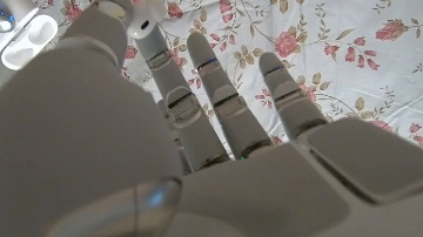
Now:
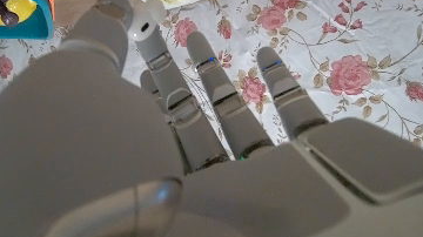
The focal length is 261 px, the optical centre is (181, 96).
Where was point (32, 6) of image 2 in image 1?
out of view
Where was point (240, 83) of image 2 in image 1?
out of view
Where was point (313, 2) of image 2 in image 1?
out of view
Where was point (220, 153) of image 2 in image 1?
on the gripper
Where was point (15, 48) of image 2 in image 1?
out of view
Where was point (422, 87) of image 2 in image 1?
out of view
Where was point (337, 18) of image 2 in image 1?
out of view
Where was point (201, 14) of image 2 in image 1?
out of view
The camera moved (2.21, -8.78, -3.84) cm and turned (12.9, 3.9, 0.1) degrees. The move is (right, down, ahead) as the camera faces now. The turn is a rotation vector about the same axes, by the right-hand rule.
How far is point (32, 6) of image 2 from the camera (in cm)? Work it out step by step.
Same point in image 1: out of view, so can't triangulate
Estimated depth ≈ 33.6 cm
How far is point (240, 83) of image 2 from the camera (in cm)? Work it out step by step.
Same point in image 1: out of view, so can't triangulate
Estimated depth ≈ 62.7 cm
